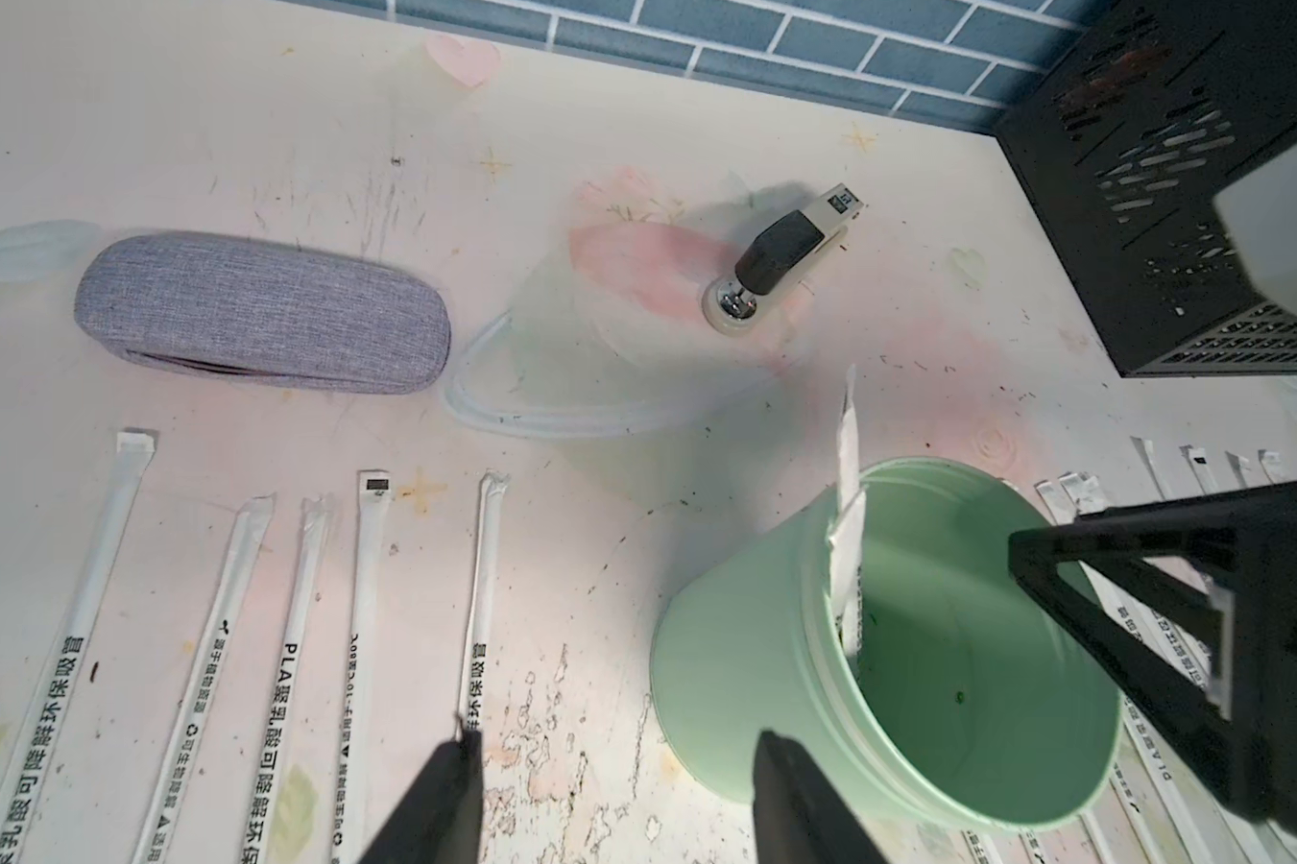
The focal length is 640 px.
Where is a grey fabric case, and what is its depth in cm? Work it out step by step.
Pixel: (191, 302)
Edges: (254, 381), (273, 243)
Apparent size = √((273 − 254)² + (381 − 243)²) = 139 px
Real size ≈ 6.3 cm
Distance from the camera = focal length × real size ÷ apparent size = 640 × 6.3 ÷ 139 = 29.0 cm
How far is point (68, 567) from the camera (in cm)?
26.8
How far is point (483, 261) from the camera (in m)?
0.390
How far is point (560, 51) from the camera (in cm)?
52.9
